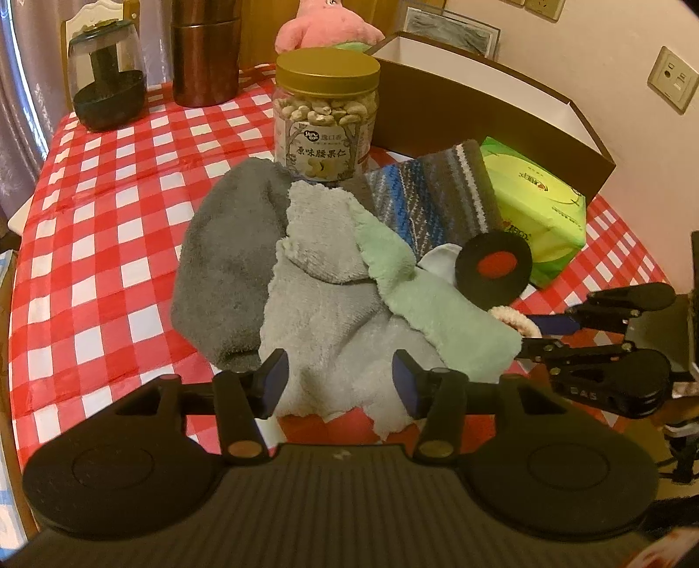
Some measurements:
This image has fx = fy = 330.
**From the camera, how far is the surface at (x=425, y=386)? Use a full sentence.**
The scene depth at the surface at (x=425, y=386) is 9.7 cm.

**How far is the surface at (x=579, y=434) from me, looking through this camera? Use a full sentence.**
The surface at (x=579, y=434) appears at a camera distance of 5.2 cm.

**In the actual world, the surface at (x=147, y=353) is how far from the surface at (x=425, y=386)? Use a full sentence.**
A straight line from the surface at (x=147, y=353) to the surface at (x=425, y=386) would be 20.4 cm long.

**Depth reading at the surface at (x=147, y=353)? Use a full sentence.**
Along the camera's viewing axis, the surface at (x=147, y=353) is 20.7 cm out.

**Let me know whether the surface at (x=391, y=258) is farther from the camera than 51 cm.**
no

